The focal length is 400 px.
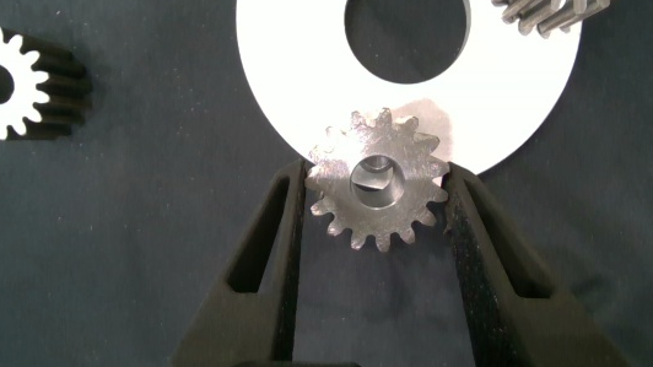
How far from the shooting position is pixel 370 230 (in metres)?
0.118

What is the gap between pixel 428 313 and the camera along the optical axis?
0.181m

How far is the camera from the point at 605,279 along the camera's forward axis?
17.5cm

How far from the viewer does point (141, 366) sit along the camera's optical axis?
0.190 meters

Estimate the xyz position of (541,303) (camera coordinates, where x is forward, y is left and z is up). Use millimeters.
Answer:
(74, -41, -23)

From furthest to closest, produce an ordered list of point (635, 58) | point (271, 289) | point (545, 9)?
point (635, 58), point (545, 9), point (271, 289)

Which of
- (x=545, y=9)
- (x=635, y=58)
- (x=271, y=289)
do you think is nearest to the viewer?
(x=271, y=289)

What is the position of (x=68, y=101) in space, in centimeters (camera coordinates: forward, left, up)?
(16.6, 10.6, 3.4)

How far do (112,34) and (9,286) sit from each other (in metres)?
0.127

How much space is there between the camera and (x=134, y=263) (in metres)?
0.185

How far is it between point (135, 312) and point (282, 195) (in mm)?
127

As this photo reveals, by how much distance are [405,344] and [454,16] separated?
0.480 ft

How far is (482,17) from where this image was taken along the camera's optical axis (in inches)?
6.19

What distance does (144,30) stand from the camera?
17.2 centimetres

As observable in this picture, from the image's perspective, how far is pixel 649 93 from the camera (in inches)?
6.47

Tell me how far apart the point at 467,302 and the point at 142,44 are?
16.3 centimetres

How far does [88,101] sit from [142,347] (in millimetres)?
116

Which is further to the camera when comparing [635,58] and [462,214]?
[635,58]

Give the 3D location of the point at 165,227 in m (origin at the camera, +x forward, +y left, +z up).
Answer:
(0.182, 0.073, -0.020)

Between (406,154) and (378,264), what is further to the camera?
(378,264)

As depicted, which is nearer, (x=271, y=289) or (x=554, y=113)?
(x=271, y=289)

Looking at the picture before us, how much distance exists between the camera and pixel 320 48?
163 millimetres

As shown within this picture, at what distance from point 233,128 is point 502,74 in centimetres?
11.5
